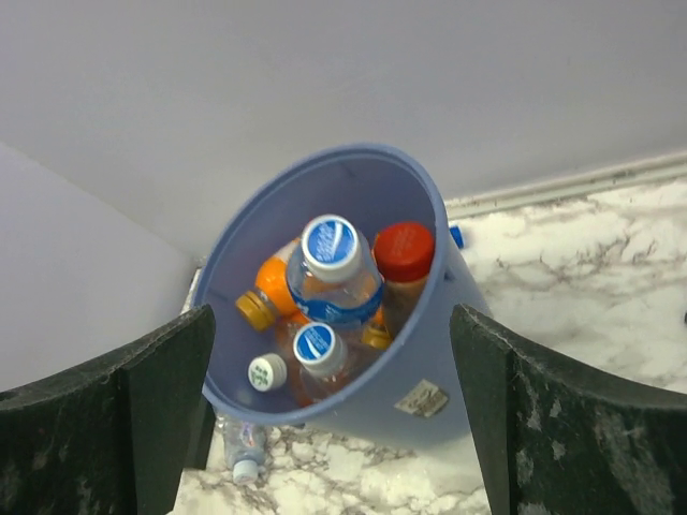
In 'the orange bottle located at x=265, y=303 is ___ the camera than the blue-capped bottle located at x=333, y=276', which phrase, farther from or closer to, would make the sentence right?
farther from
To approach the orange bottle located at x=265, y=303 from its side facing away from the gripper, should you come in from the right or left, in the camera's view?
left
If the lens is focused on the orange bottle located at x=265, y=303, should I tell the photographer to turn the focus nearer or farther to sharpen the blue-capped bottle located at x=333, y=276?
nearer
